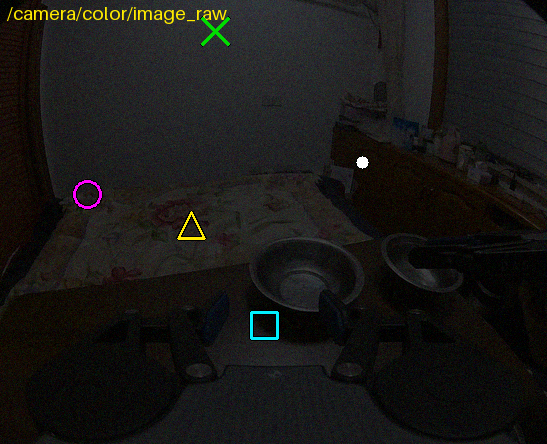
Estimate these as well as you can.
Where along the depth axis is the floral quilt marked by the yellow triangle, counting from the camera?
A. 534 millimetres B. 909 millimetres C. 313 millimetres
B
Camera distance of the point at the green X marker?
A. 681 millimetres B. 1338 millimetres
B
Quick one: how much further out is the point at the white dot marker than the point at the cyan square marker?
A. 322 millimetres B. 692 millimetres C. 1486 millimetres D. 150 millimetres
C
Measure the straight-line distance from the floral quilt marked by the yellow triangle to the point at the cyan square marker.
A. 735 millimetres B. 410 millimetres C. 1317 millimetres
A
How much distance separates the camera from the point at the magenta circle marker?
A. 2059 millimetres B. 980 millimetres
B
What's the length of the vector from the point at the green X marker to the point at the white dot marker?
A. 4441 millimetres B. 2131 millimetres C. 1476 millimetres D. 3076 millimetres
C
